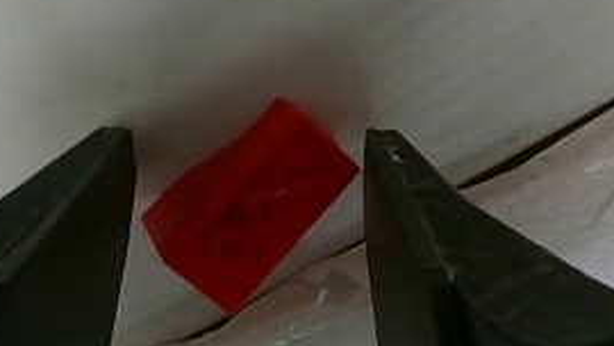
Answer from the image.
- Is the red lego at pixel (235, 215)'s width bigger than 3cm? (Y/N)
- N.
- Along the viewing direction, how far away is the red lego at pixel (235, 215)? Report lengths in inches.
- Around 6in.
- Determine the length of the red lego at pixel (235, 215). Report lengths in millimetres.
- Around 32mm.
